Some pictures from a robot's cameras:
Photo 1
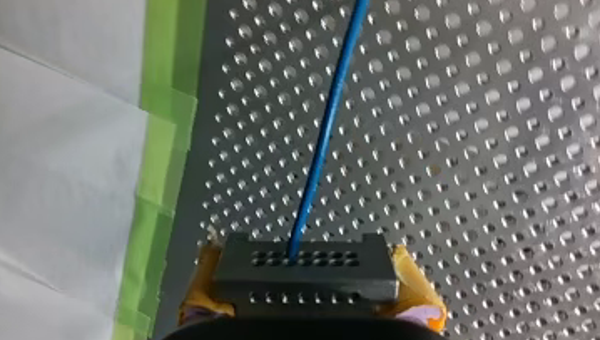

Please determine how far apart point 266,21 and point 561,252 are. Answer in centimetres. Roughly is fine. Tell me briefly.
roughly 26 cm
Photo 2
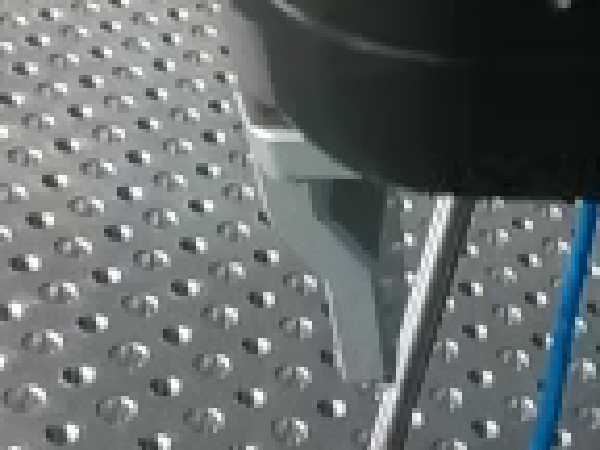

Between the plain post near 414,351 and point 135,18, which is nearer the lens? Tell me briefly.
The plain post near 414,351 is closest.
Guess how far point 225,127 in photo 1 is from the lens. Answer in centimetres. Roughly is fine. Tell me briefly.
The camera is 40 cm from point 225,127 in photo 1.
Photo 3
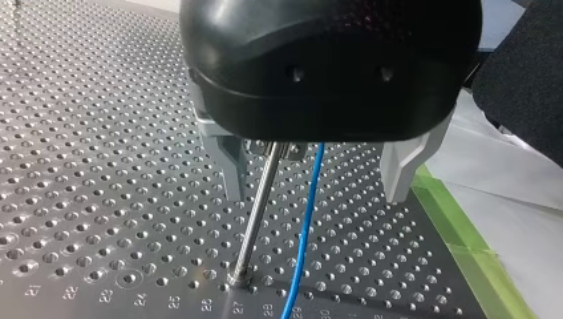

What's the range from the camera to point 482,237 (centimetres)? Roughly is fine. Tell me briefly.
Close to 41 cm.
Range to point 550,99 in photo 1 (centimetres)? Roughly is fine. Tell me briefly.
I'd say 33 cm.
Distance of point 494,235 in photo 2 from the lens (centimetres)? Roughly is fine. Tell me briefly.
40 cm or so.
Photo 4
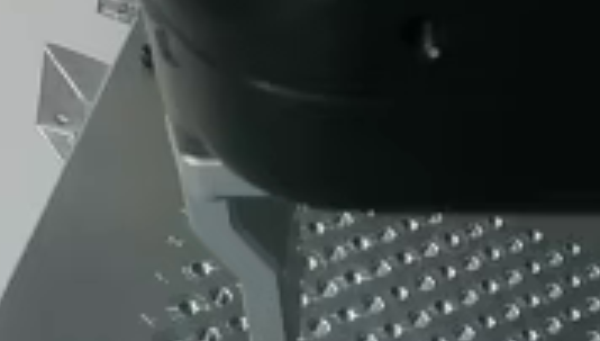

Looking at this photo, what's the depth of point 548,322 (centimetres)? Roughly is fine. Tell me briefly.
That's 44 cm.
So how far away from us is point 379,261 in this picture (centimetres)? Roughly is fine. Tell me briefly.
Looks like 43 cm.
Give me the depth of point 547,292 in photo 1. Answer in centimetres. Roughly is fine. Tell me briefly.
Approximately 36 cm.
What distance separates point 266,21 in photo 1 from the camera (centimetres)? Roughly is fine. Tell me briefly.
Estimated at 37 cm.
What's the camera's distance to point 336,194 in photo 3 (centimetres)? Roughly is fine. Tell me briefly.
About 40 cm.
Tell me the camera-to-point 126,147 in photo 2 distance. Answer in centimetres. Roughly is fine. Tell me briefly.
About 40 cm.
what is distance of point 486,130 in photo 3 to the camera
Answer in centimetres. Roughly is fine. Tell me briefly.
The camera is 77 cm from point 486,130 in photo 3.
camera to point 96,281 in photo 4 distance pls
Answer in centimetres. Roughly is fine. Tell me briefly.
That's 39 cm.
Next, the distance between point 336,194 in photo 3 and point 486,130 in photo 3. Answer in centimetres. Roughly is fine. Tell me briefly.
Estimated: 50 cm.
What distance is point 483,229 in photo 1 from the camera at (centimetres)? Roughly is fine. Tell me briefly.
About 36 cm.
